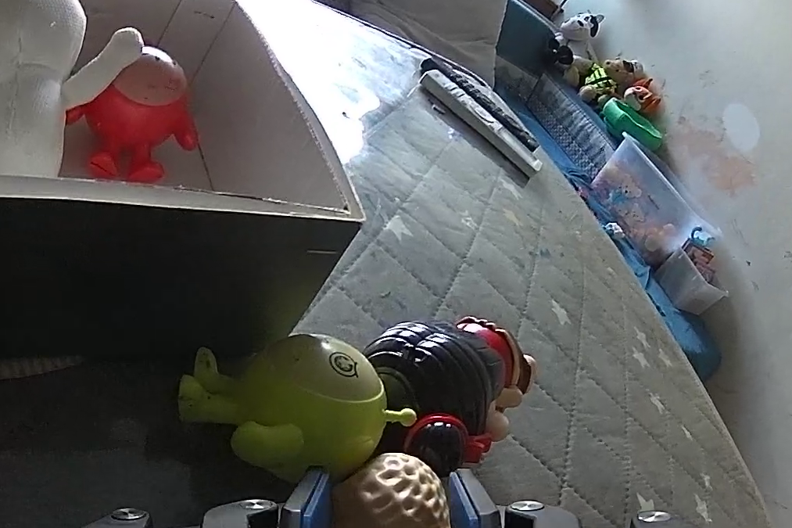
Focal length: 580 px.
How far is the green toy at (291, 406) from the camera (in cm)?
17.8
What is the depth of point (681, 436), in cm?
41.7
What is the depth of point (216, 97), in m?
0.268
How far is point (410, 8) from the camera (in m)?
1.732
